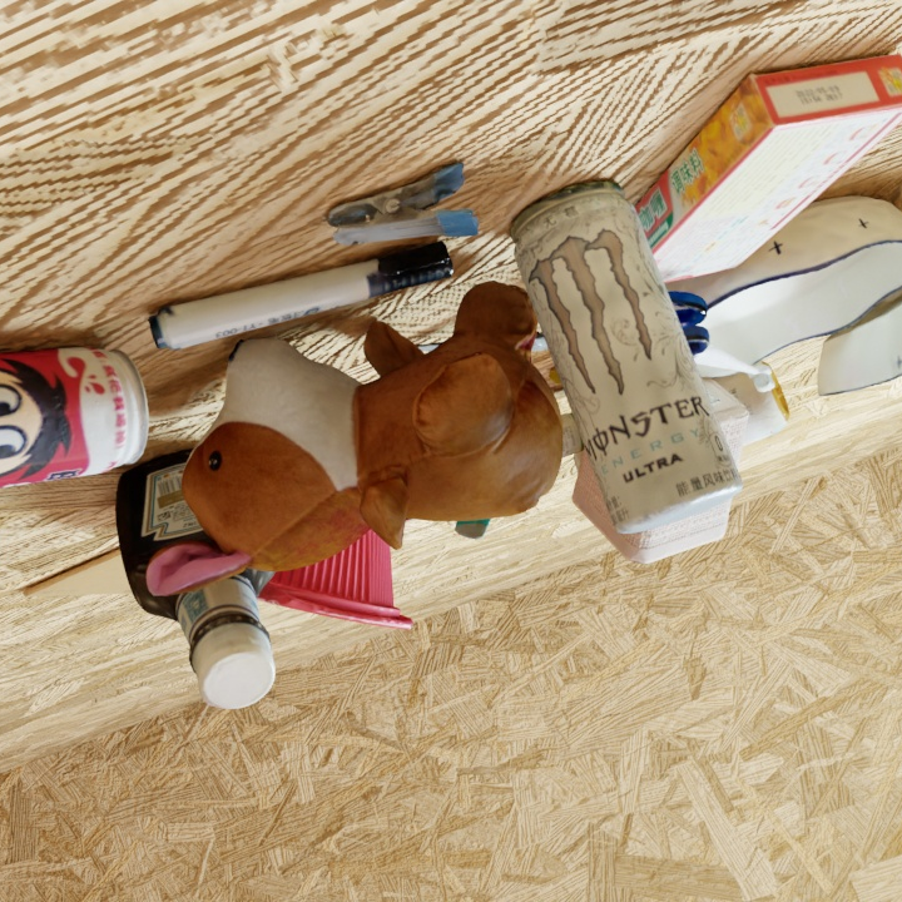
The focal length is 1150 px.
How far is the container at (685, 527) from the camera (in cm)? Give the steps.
Edge pixels: (579, 510), (748, 412)
True span ≈ 13.8 cm
Apparent span = √((748 - 579)² + (510 - 412)²) = 195 px
Depth = focal length · true span / apparent span = 1150 · 13.8 / 195 = 81.4 cm
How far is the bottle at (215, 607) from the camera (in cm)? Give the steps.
Edge pixels: (123, 473), (271, 689)
True span ≈ 13.8 cm
Apparent span = √((271 - 123)² + (689 - 473)²) = 262 px
Depth = focal length · true span / apparent span = 1150 · 13.8 / 262 = 60.6 cm
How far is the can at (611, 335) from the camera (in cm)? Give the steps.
Edge pixels: (560, 191), (684, 518)
True span ≈ 15.3 cm
Apparent span = √((684 - 560)² + (518 - 191)²) = 350 px
Depth = focal length · true span / apparent span = 1150 · 15.3 / 350 = 50.3 cm
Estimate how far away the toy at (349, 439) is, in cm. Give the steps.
Edge pixels: (155, 556), (561, 457)
True span ≈ 19.8 cm
Apparent span = √((561 - 155)² + (556 - 457)²) = 418 px
Depth = focal length · true span / apparent span = 1150 · 19.8 / 418 = 54.5 cm
